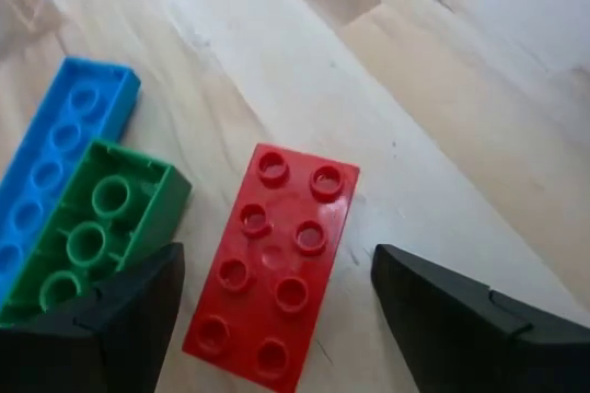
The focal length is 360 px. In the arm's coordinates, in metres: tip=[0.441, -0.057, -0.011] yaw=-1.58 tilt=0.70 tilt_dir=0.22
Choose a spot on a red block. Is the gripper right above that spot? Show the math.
Red block: pixel (275, 267)
Going straight down, the gripper lands at: (281, 257)
Error right in the image ≈ 0.001 m
Error up in the image ≈ -0.006 m
Image right, in the arm's axes = (cos(yaw), sin(yaw)) = (cos(-1.58), sin(-1.58)) = (-0.009, -1.000)
Image up, in the arm's axes = (-sin(yaw), cos(yaw)) = (1.000, -0.009)
Move = error right × image right + error up × image up = 0.001 × (-0.009, -1.000) + (-0.006) × (1.000, -0.009) = (-0.006, -0.001) m
New position = tip + move = (0.441, -0.057) + (-0.006, -0.001) = (0.435, -0.058) m
Length of the move = √((-0.006)² + (-0.001)²) = 0.006 m
Lined up (within 0.02 m)? 0.006 < 0.02, so yes
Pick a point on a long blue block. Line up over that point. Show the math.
Long blue block: pixel (45, 180)
Going straight down, the gripper lands at: (281, 257)
Error right in the image ≈ -0.075 m
Error up in the image ≈ 0.025 m
Image right, in the arm's axes = (cos(yaw), sin(yaw)) = (cos(-1.58), sin(-1.58)) = (-0.009, -1.000)
Image up, in the arm's axes = (-sin(yaw), cos(yaw)) = (1.000, -0.009)
Move = error right × image right + error up × image up = -0.075 × (-0.009, -1.000) + 0.025 × (1.000, -0.009) = (0.026, 0.075) m
New position = tip + move = (0.441, -0.057) + (0.026, 0.075) = (0.467, 0.018) m
Length of the move = √(0.026² + 0.075²) = 0.079 m
Lined up before moving (within 0.02 m)? 0.079 ≥ 0.02, so no
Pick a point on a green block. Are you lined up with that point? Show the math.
Green block: pixel (95, 233)
Going straight down, the gripper lands at: (281, 257)
Error right in the image ≈ -0.049 m
Error up in the image ≈ 0.005 m
Image right, in the arm's axes = (cos(yaw), sin(yaw)) = (cos(-1.58), sin(-1.58)) = (-0.009, -1.000)
Image up, in the arm's axes = (-sin(yaw), cos(yaw)) = (1.000, -0.009)
Move = error right × image right + error up × image up = -0.049 × (-0.009, -1.000) + 0.005 × (1.000, -0.009) = (0.005, 0.049) m
New position = tip + move = (0.441, -0.057) + (0.005, 0.049) = (0.446, -0.008) m
Length of the move = √(0.005² + 0.049²) = 0.049 m
Lined up (within 0.02 m)? 0.049 ≥ 0.02, so no
